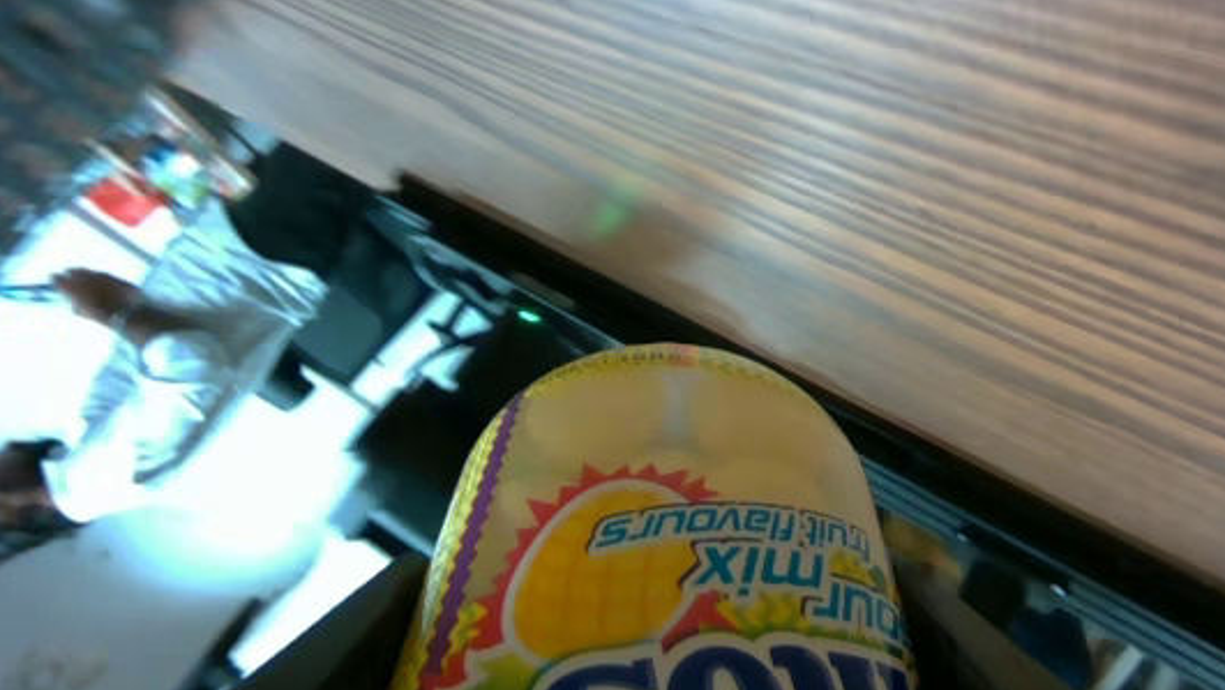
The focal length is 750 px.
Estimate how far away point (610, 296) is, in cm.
38.3
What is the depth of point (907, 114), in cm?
16.0
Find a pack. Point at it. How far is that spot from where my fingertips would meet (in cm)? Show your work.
Where the fingertips would meet: pixel (653, 588), depth ≈ 9.5 cm
Pack: pixel (674, 571), depth ≈ 6.8 cm
Ahead = object depth - fingertip depth = 6.8 - 9.5 = -2.7 cm
Right of the fingertips ≈ 0.2 cm
Down from the fingertips ≈ -1.1 cm
Distance = √(ahead² + right² + down²) = √((-2.7)² + 0.2² + (-1.1)²) = 2.9 cm
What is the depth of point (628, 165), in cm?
26.2
